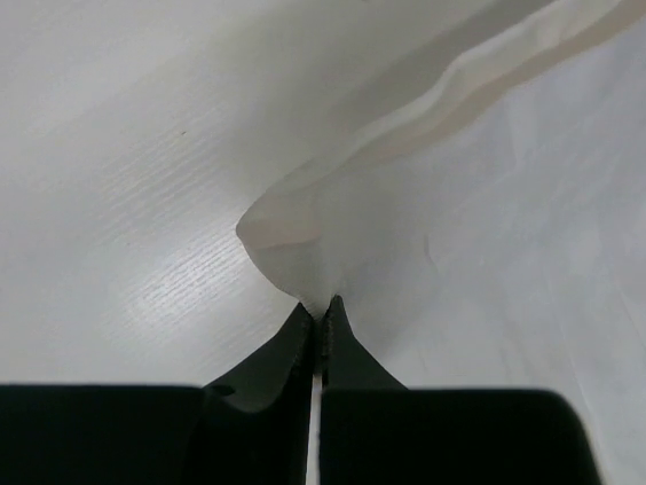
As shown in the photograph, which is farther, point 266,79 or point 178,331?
point 178,331

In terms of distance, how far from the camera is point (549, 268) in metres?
0.278

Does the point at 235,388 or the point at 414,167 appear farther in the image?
the point at 414,167

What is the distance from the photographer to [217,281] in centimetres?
27.7

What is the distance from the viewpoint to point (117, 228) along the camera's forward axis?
0.268 m

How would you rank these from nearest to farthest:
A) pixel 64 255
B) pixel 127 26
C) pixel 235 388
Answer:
1. pixel 235 388
2. pixel 127 26
3. pixel 64 255

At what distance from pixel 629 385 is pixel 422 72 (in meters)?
0.240

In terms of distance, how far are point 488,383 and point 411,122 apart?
0.171 metres

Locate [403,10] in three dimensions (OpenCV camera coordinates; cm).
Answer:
(4.5, -13.0, 25.2)

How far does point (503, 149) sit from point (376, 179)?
7.8cm

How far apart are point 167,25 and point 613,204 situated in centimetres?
28.2

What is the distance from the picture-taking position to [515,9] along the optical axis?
254 mm

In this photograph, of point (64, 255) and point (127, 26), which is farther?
point (64, 255)

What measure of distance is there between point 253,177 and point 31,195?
12.7 centimetres

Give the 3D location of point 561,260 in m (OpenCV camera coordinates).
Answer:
(0.151, 0.012, 0.278)

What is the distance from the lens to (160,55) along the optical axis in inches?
9.88

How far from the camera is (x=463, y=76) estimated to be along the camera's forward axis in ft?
0.853

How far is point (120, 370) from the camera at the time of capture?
0.935 ft

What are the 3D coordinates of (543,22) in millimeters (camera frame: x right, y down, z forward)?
(127, -127, 255)

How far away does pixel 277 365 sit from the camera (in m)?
0.088

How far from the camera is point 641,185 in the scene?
0.883ft

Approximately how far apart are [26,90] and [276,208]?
150mm

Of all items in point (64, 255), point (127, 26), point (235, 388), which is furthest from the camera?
point (64, 255)
